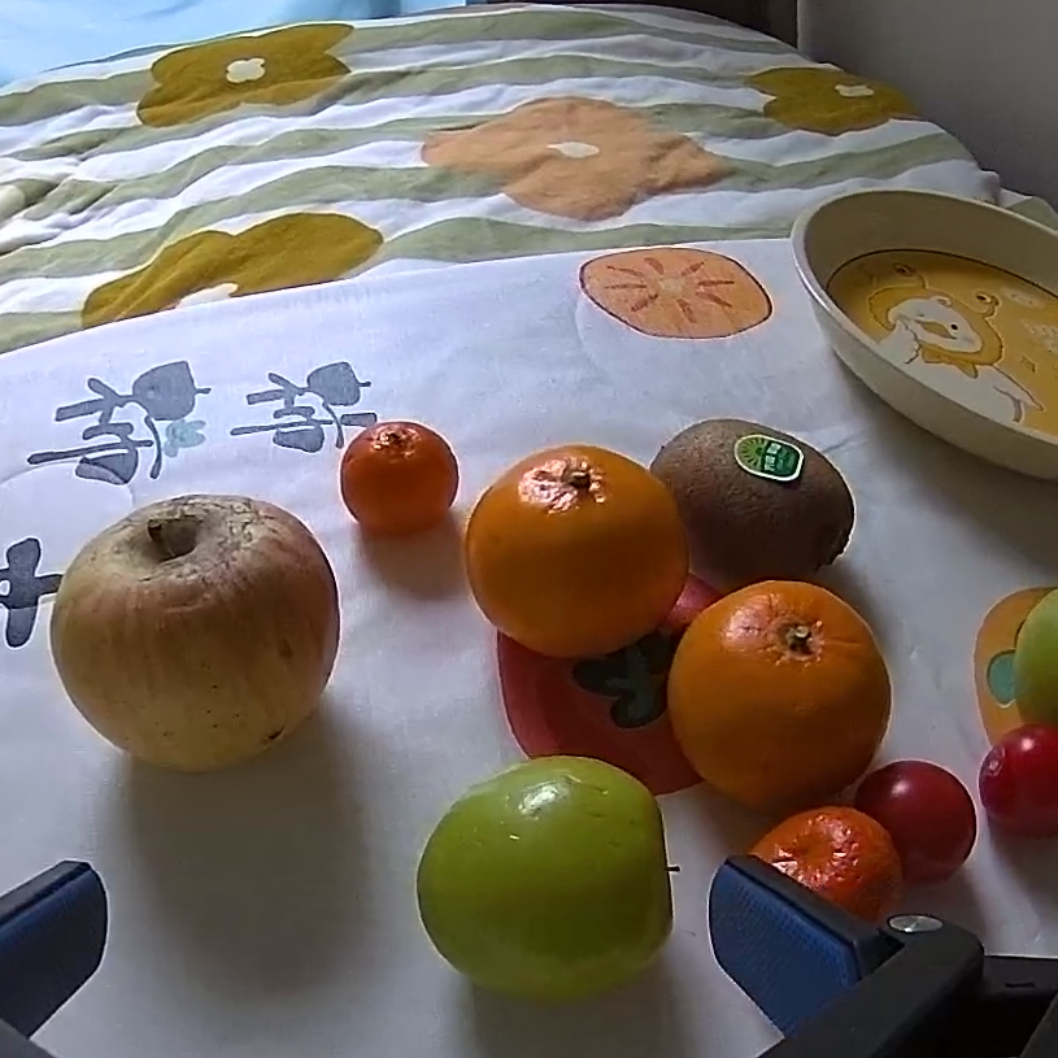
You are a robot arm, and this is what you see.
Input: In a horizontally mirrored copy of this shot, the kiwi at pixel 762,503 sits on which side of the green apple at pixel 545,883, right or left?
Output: left
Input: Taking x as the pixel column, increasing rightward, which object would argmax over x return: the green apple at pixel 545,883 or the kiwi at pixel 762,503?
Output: the kiwi
